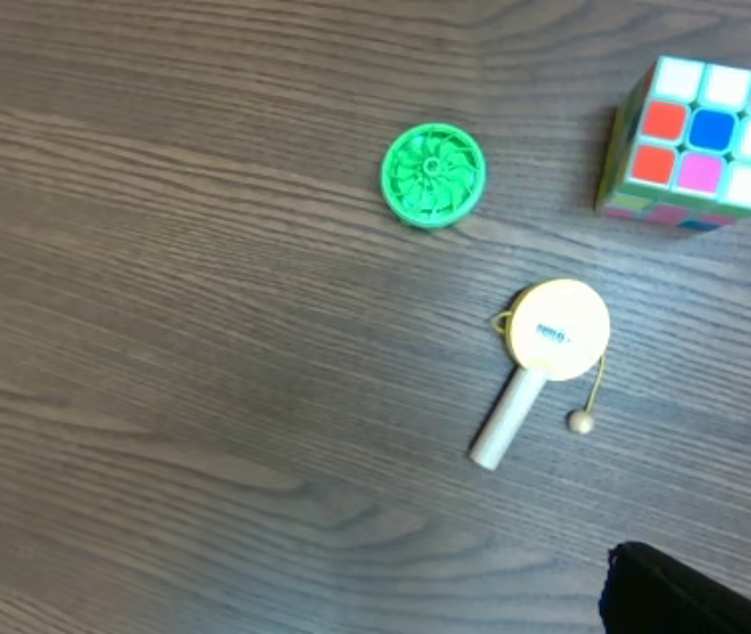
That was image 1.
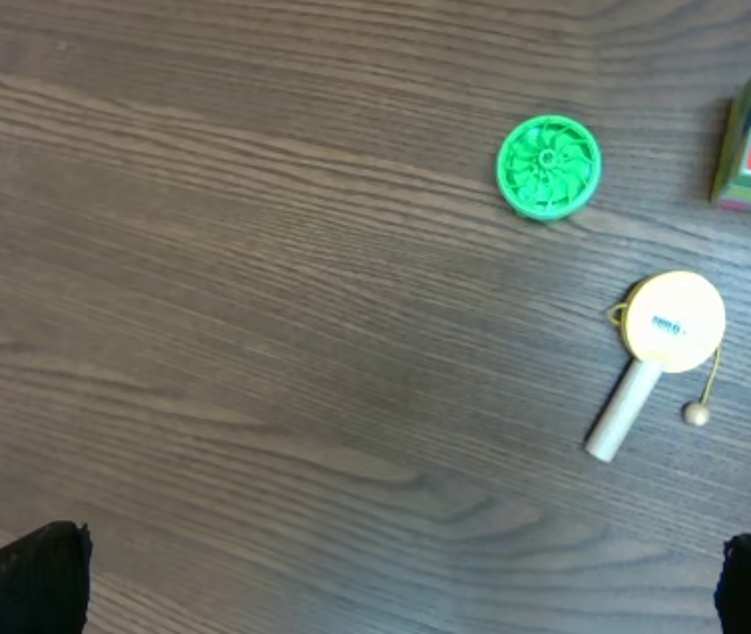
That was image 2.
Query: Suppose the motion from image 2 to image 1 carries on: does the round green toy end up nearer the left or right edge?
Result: left
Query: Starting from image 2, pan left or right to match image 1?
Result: right
